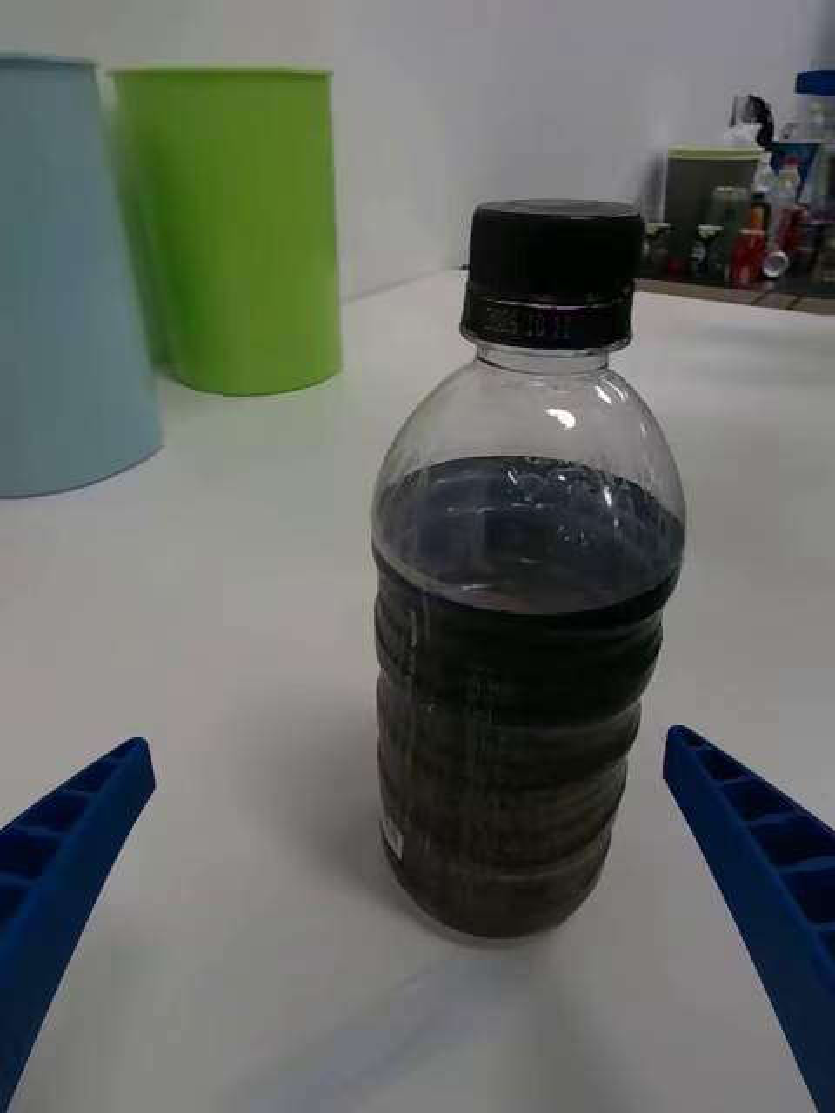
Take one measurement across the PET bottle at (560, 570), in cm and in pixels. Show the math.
Real size: about 6.3 cm
Opposite edges: (378, 570), (679, 570)
Apparent size = 679 - 378 = 301 px
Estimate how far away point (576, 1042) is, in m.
0.169
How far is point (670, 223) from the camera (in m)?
1.561
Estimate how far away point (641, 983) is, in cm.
18.1
